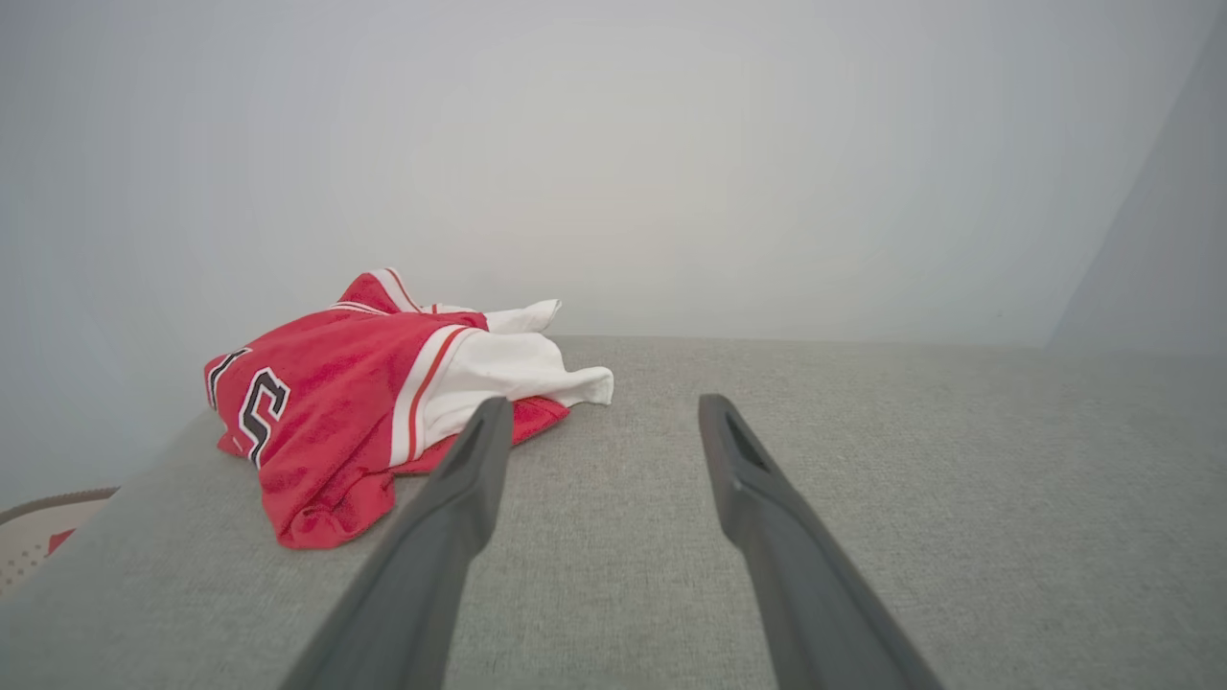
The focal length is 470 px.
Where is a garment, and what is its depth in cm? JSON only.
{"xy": [354, 412], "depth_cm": 24.8}
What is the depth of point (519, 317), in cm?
39.7
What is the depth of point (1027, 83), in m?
0.502
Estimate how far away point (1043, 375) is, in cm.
36.7
